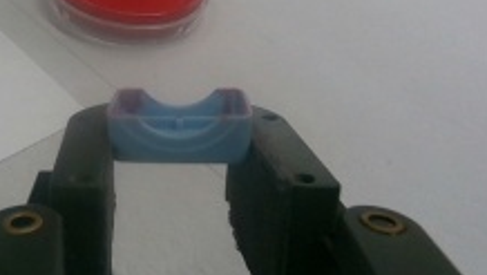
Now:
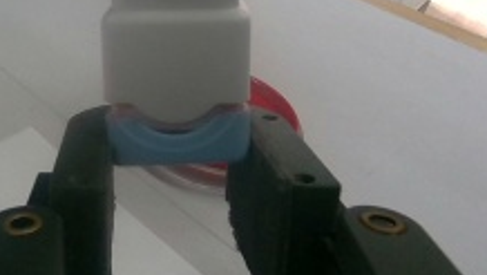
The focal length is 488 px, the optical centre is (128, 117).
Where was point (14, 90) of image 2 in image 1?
out of view
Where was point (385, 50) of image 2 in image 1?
out of view
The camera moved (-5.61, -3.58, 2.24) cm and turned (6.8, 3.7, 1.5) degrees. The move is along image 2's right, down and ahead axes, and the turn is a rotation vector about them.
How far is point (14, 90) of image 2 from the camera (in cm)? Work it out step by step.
Match in image 1: out of view, so can't triangulate
Depth ≈ 23.3 cm
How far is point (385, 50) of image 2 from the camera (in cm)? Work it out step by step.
Match in image 1: out of view, so can't triangulate
Depth ≈ 32.8 cm
